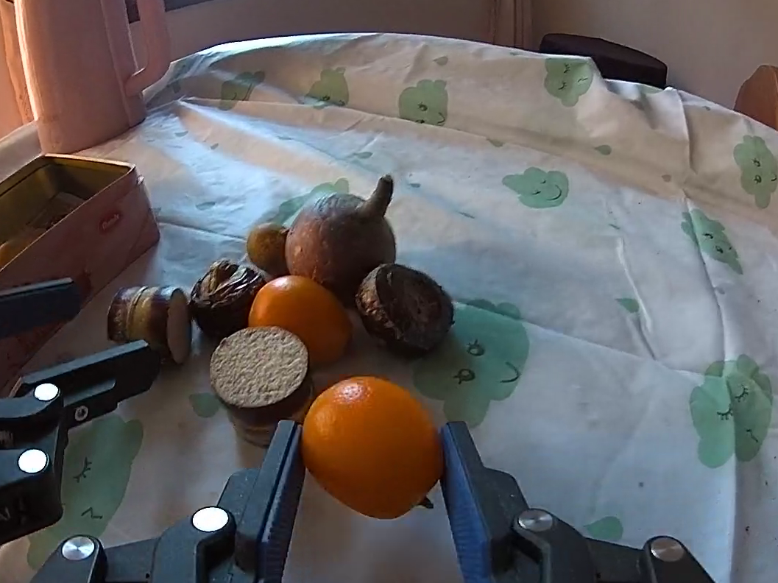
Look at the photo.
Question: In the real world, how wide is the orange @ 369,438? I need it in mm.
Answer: 36 mm

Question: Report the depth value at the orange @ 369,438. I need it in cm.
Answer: 10.2 cm

